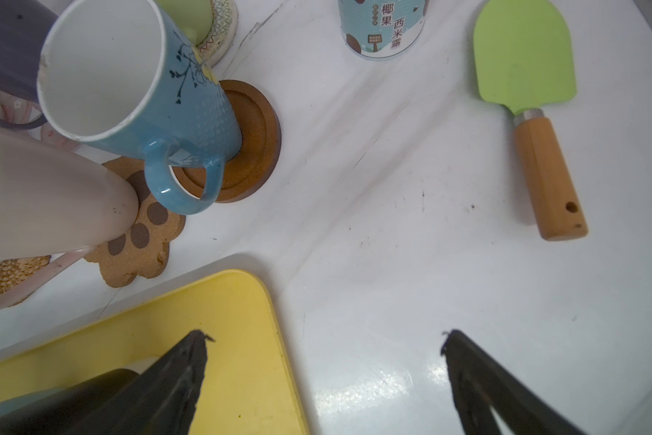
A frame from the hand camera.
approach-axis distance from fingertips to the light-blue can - 16 cm
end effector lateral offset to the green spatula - right: 16 cm
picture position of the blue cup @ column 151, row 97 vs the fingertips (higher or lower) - higher
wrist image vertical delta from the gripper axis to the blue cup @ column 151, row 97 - up: 8 cm
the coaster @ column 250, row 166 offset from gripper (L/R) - left: 6 cm
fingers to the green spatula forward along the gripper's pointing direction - 16 cm
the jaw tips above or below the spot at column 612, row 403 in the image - above
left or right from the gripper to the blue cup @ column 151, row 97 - left
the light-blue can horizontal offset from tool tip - right: 5 cm
